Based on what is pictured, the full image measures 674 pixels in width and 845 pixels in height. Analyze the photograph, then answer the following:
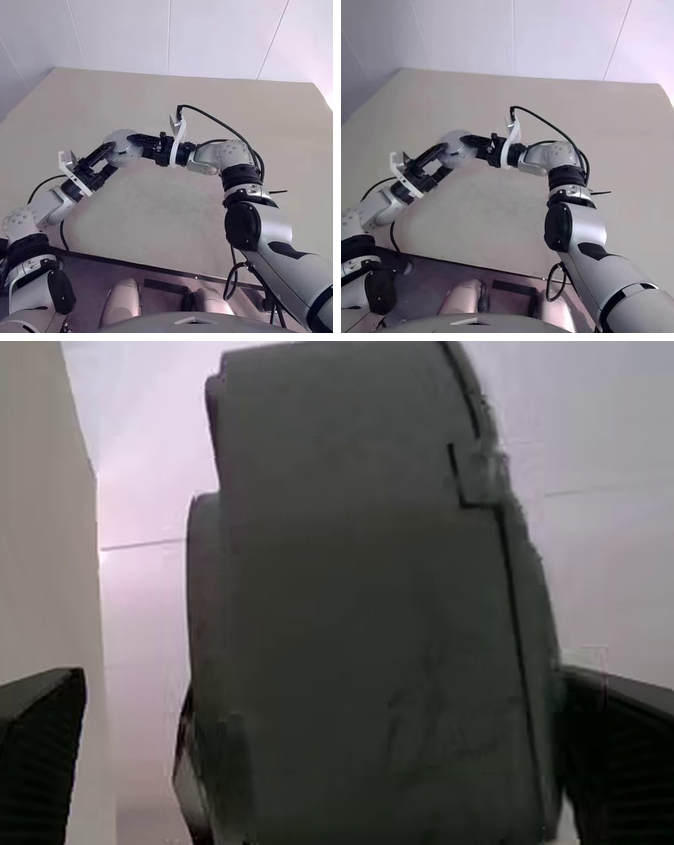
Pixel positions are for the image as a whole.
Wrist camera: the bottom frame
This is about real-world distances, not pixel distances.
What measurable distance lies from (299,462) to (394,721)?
34mm

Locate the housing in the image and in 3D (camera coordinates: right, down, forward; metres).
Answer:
(366, 698), at (0.003, 0.012, 0.089)

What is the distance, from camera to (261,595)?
9.2cm

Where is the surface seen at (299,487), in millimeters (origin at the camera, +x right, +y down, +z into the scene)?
(-5, -13, 97)

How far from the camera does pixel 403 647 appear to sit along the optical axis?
91 millimetres

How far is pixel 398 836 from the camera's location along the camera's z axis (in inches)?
3.38

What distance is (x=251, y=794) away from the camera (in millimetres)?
87

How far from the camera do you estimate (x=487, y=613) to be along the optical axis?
92 mm

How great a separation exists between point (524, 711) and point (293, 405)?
0.159 ft

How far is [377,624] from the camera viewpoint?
3.59 inches

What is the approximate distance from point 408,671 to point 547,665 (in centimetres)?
1.6

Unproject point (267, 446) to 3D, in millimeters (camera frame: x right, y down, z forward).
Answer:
(-9, -19, 100)

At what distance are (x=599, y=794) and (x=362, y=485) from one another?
45 mm

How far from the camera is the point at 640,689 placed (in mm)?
86

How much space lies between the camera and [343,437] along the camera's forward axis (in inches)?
3.96
